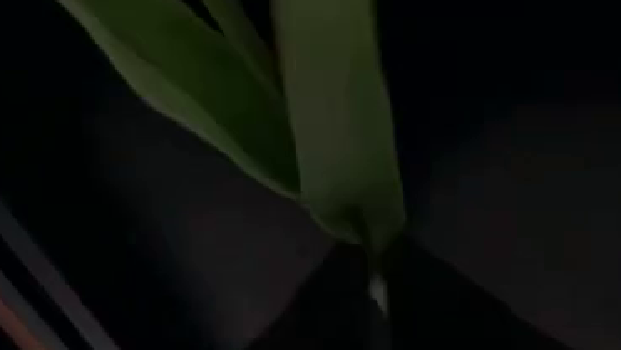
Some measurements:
Roughly how far is pixel (375, 92) from pixel (360, 181) in the actual scene, in cm? Answer: Around 1.8 cm.
Quick one: depth of pixel (310, 79), in cm? Answer: The depth is 9.6 cm.
How far into the scene is pixel (173, 49), counting from the camera, in cm? Answer: Maybe 10.0 cm.
What depth does the camera see pixel (425, 211) at, in cm? Answer: Roughly 12.4 cm.
